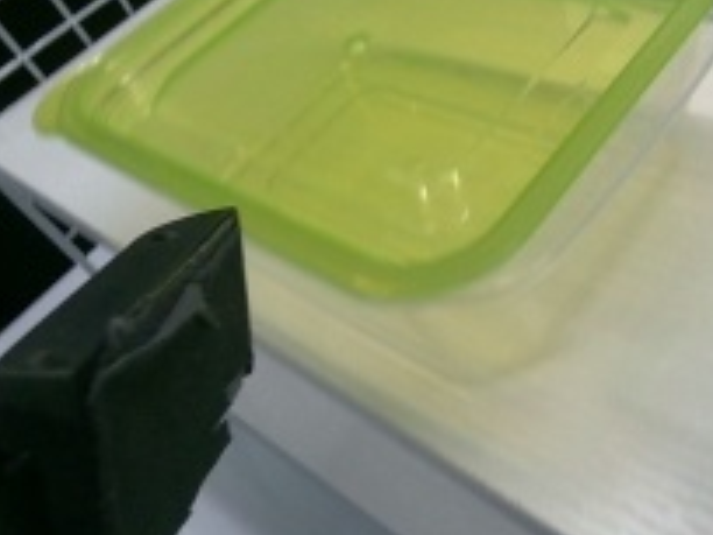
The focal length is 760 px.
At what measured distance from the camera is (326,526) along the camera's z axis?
1.271ft

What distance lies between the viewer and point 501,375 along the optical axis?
16.0 centimetres

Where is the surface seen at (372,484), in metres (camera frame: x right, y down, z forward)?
(0.009, 0.102, 0.373)

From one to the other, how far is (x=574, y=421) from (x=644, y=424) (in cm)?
1.3

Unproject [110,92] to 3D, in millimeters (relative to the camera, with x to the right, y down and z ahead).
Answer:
(-63, -46, 209)

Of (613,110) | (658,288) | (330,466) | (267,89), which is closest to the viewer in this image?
(613,110)

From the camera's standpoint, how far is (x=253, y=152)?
0.651 ft

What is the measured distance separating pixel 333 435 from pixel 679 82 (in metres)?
0.301

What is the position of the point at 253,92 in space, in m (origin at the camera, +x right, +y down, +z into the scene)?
(-0.028, -0.049, 0.215)

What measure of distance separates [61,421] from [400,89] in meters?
0.147

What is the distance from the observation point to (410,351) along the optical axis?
17.4 cm

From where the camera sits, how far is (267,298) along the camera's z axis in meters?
0.205

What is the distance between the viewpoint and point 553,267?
6.75 inches

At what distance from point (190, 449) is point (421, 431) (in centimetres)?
8.2

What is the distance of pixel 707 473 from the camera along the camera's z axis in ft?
0.427

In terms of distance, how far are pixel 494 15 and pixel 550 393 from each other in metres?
0.104

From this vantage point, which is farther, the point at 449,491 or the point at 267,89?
the point at 449,491

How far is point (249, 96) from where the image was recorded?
0.215 metres

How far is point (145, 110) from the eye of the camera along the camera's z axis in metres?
0.211

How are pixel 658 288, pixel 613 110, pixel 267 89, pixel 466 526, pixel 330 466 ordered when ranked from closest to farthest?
pixel 613 110 → pixel 658 288 → pixel 267 89 → pixel 466 526 → pixel 330 466

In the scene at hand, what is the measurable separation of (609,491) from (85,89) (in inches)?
6.38

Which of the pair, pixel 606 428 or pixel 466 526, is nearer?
pixel 606 428

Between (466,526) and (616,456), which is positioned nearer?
(616,456)
